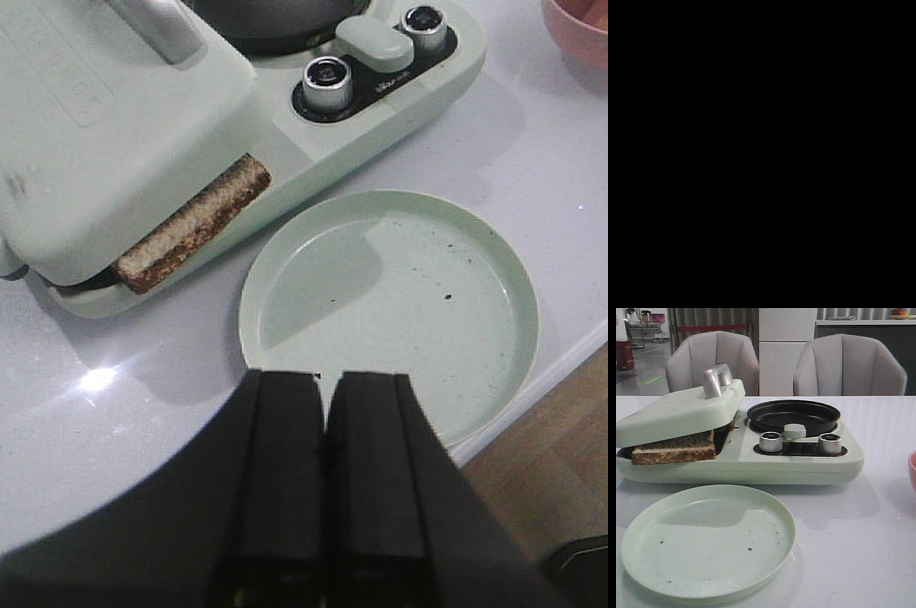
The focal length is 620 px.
What distance is the green plate at x=392, y=298 from the camera at, in centimetres? No need to be exact.
Answer: Its depth is about 40 centimetres.
Can you measure point x=200, y=409 to the green plate at x=392, y=298, in centimetres? No need to be exact.
Answer: Around 14 centimetres.
What's the range from the camera to point x=200, y=409, in centimetres? No need to be exact.
Answer: The camera is 39 centimetres from point x=200, y=409.
What distance is point x=299, y=119 from the camera at, in centimetres? No need to be exact.
Answer: I'd say 41 centimetres.
What's the depth of point x=340, y=32 in this frame, in centimetres? No need to be exact.
Answer: Somewhere near 40 centimetres.
